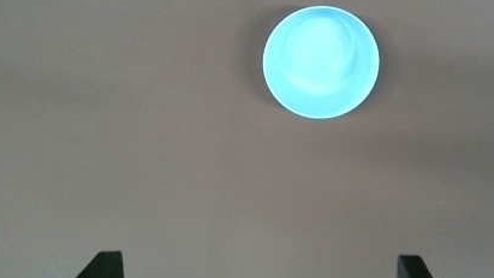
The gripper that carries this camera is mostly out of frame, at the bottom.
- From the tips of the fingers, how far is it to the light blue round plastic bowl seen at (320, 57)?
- 373 millimeters
